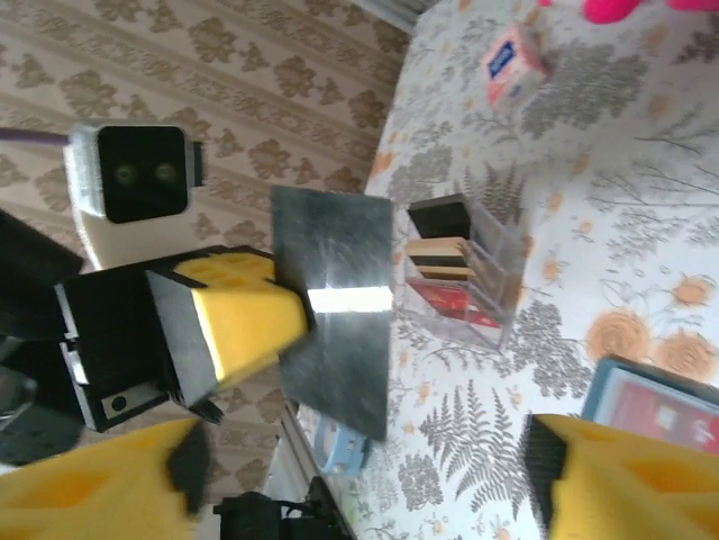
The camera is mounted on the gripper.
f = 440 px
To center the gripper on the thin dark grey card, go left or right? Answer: Left.
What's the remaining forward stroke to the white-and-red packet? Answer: 15.2 inches.
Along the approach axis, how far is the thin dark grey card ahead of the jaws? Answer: 2.4 inches.
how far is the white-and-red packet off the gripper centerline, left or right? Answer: 5.6 inches to the right.
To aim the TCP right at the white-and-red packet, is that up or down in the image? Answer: Up.
